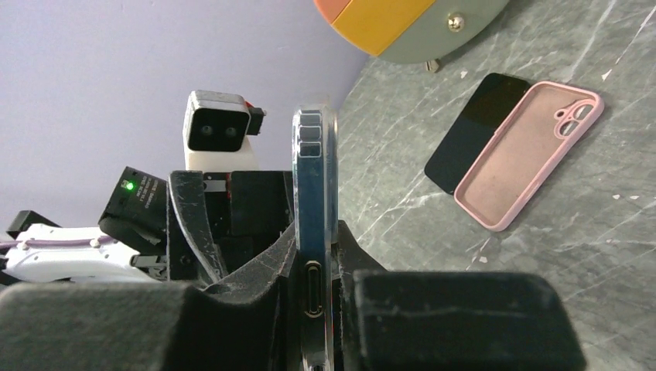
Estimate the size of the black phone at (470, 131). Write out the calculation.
Real span ≈ 14.6 cm
Edges: (435, 181), (511, 76)
Span in the image = sqrt((511 - 435)^2 + (181 - 76)^2) = 130 px
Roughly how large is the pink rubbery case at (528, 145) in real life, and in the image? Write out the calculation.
Real span ≈ 15.4 cm
Edges: (470, 215), (576, 88)
Span in the image = sqrt((576 - 470)^2 + (215 - 88)^2) = 165 px
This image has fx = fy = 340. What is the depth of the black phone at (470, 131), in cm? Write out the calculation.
Distance = focal length * real span / span in the image = 340 * 14.6 / 130 = 38.2 cm
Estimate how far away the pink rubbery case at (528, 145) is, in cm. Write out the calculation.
Distance = focal length * real span / span in the image = 340 * 15.4 / 165 = 31.7 cm
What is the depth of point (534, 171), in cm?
31.6
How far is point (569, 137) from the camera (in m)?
0.29
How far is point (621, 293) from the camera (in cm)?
23.4
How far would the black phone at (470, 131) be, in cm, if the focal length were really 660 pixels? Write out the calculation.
Distance = focal length * real span / span in the image = 660 * 14.6 / 130 = 74.1 cm
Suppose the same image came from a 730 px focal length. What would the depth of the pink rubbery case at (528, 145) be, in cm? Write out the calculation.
Distance = focal length * real span / span in the image = 730 * 15.4 / 165 = 68.1 cm
